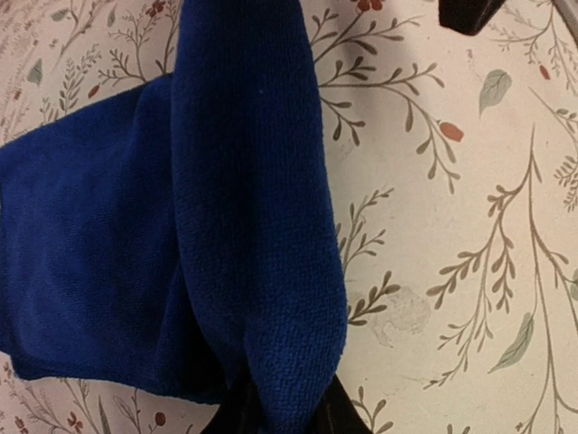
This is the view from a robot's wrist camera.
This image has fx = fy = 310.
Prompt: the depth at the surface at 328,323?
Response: Around 7.6 centimetres.

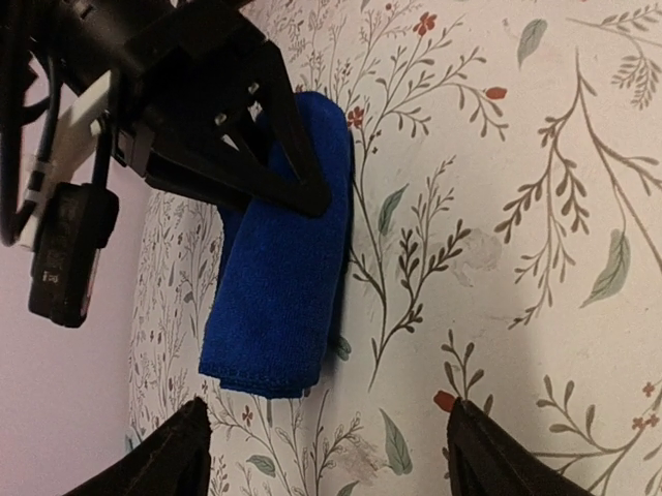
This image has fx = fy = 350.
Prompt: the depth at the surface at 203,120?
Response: Around 11.7 centimetres.

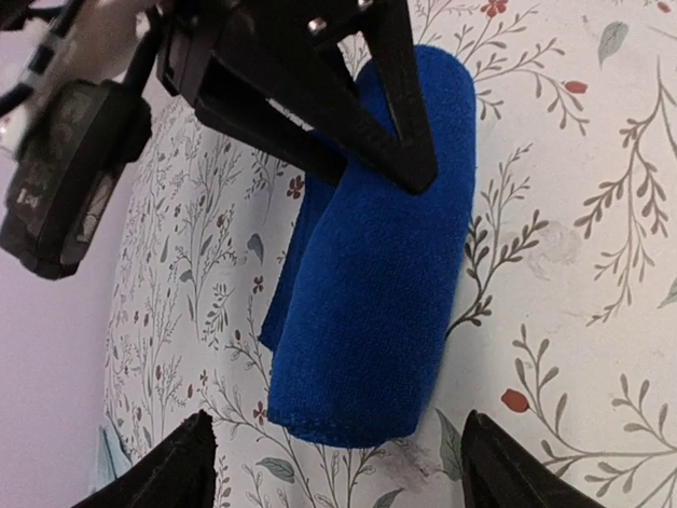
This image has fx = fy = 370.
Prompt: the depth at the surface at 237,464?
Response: Around 21.2 centimetres.

